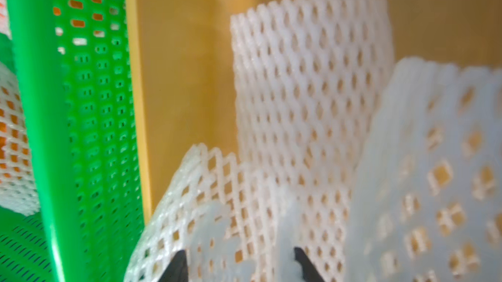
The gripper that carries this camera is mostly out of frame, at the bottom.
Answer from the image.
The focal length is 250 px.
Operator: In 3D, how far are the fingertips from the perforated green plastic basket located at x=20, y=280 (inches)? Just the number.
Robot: 8.8
